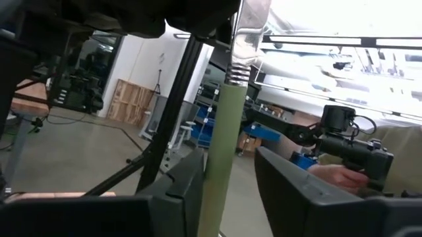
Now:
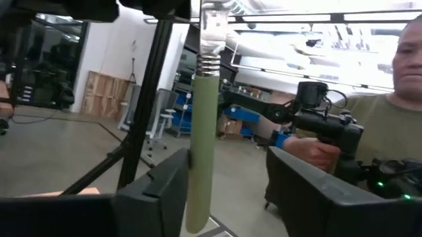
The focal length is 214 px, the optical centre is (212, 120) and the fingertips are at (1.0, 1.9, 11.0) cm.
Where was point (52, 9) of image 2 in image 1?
[109, 27]
